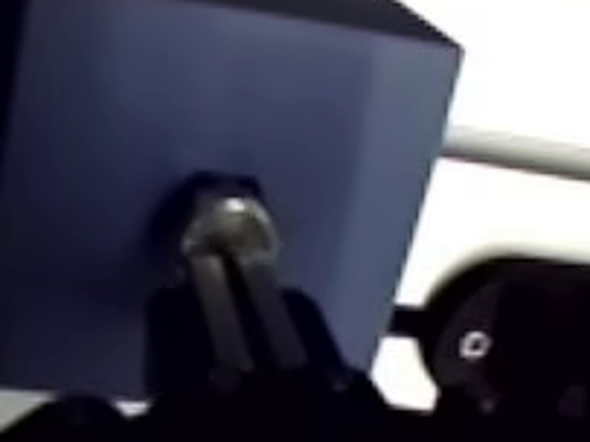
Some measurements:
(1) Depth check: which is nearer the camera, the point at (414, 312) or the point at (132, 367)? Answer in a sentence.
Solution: The point at (132, 367) is closer to the camera.
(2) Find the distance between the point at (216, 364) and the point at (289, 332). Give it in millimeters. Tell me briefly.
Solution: About 14 millimeters apart.
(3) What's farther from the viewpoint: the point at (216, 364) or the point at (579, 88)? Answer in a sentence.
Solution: The point at (579, 88), it's more distant.
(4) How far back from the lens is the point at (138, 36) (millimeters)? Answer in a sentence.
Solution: The point at (138, 36) sits about 174 millimeters away.
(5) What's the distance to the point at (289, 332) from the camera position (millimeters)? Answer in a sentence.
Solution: I'd say 156 millimeters.
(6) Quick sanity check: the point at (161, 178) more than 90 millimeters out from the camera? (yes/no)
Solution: yes
